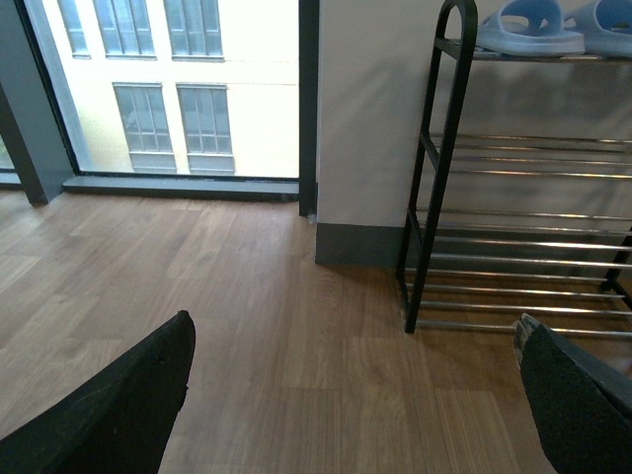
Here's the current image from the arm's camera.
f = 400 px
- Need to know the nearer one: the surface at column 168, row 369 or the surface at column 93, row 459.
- the surface at column 93, row 459
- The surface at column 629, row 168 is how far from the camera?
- 30.3 inches
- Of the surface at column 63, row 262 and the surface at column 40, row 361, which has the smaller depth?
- the surface at column 40, row 361
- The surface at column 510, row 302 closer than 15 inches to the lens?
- no
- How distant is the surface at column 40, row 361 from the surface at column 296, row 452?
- 19.7 inches
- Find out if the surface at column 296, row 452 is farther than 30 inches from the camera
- no
